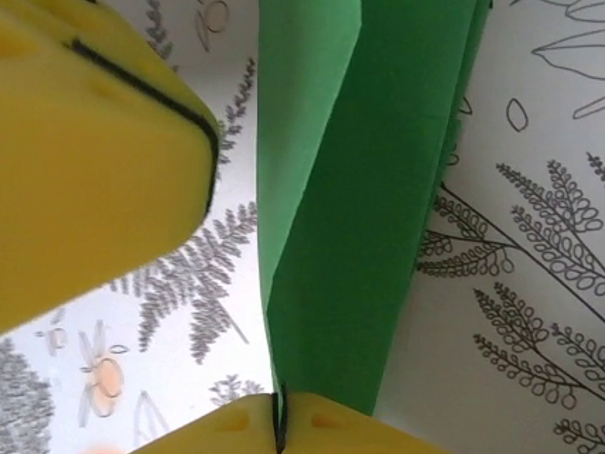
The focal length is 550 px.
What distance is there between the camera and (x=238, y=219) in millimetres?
126

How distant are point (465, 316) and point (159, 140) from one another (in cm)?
6.5

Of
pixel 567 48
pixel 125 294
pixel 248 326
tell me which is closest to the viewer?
pixel 567 48

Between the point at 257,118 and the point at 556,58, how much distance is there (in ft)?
0.189

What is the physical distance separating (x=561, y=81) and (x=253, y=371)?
0.085 metres

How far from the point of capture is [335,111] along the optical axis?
0.339 feet

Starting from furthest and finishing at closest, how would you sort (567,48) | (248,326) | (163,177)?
(248,326) > (567,48) > (163,177)

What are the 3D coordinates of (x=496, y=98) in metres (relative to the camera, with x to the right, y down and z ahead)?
(0.033, -0.022, 0.096)

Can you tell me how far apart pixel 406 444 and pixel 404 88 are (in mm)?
60

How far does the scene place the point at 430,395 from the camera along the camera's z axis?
0.341 feet

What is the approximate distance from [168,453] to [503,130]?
0.073m

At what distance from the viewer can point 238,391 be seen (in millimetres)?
127

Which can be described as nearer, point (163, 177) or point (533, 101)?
point (163, 177)

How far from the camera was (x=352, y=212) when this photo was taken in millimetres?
105

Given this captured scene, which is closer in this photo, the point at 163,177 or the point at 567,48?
the point at 163,177

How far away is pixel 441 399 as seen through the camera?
0.103 m

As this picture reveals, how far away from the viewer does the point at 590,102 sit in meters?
0.088

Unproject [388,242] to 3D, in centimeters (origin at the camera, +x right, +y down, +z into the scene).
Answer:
(1.6, 0.3, 10.4)

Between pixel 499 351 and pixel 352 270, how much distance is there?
0.029 meters

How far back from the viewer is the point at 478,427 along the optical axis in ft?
0.327

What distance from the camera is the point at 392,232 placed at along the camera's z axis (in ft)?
0.339

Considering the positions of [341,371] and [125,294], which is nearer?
[341,371]

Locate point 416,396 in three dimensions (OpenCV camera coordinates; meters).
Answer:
(0.021, 0.032, 0.105)
